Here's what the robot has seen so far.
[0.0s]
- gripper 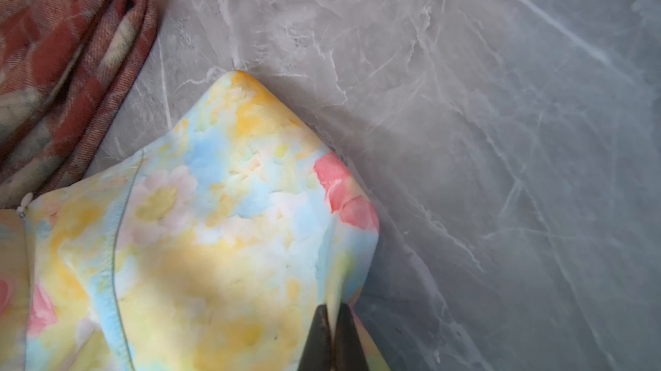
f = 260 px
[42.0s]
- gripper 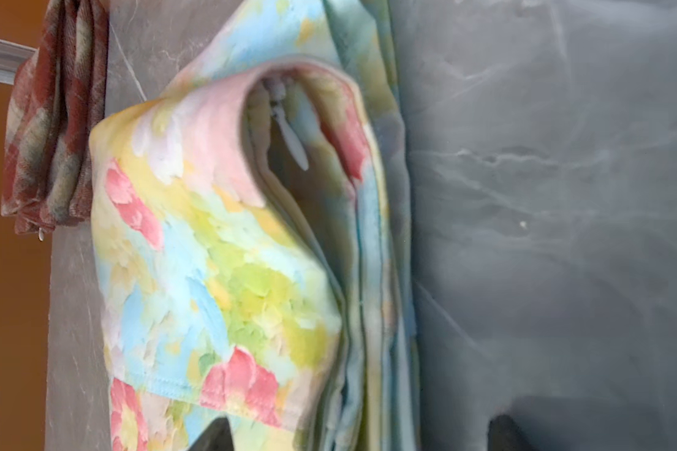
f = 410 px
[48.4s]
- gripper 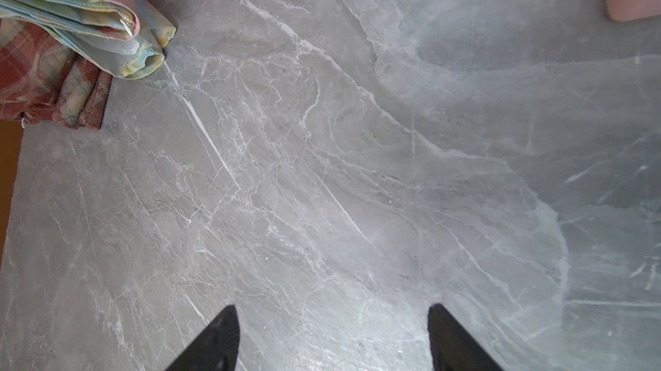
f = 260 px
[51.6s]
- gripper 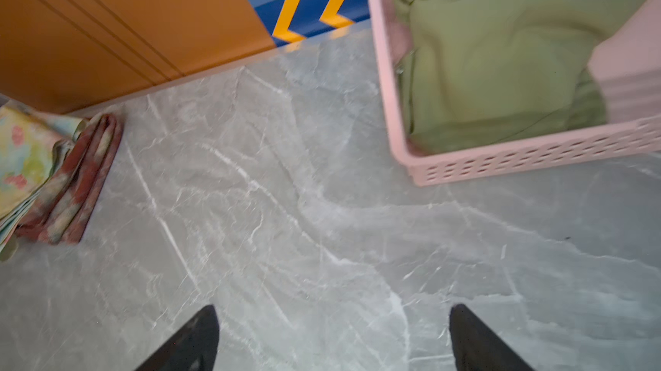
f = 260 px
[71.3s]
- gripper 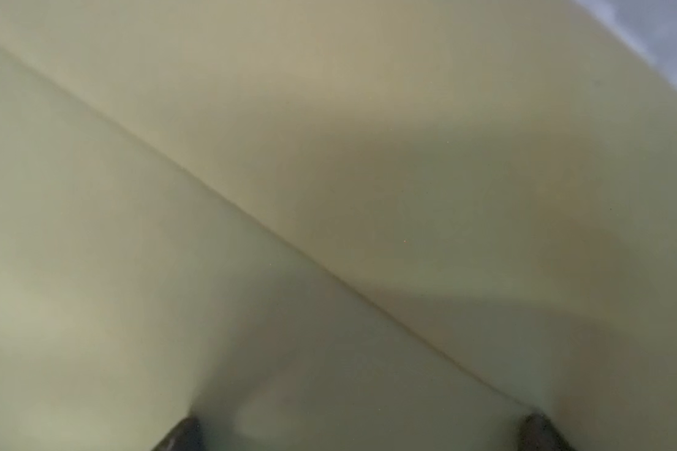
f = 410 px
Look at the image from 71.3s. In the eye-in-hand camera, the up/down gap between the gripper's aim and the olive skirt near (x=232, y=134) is 0.059 m up.
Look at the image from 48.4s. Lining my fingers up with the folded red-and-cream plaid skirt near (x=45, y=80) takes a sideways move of 0.349 m to the left.
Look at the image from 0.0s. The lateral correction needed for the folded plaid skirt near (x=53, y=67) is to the left.
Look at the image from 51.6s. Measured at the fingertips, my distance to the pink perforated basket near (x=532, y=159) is 0.217 m.
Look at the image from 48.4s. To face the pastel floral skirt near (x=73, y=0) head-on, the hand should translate 0.238 m to the left and 0.112 m up.
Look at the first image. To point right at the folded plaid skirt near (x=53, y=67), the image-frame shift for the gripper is up.
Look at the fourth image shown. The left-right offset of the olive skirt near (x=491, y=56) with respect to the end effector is 0.151 m to the right.
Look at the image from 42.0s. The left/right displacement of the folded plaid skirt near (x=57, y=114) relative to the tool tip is 0.275 m to the left.
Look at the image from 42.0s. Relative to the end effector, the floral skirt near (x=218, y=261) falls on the left.
